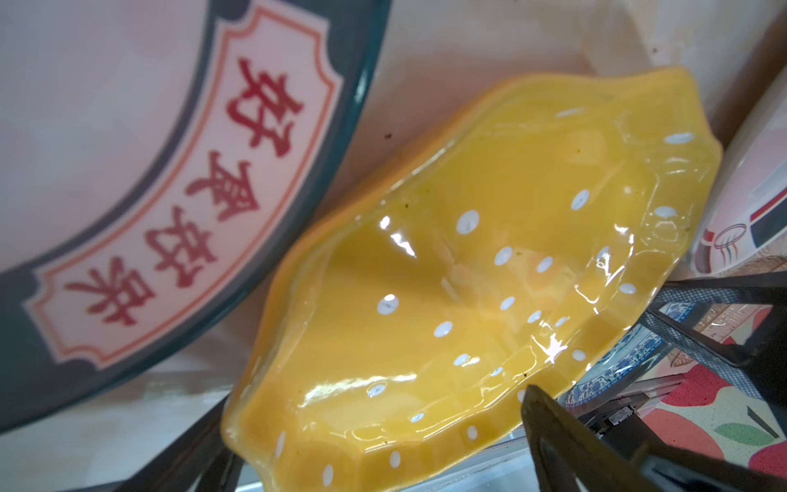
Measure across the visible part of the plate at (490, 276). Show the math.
True size: about 16.5 cm
Opposite edges: (239, 454), (703, 112)
Apparent size = sqrt((703 - 239)^2 + (454 - 112)^2) = 576 px
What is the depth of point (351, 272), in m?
0.082
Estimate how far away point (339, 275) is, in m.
0.081
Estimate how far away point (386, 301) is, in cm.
9.3
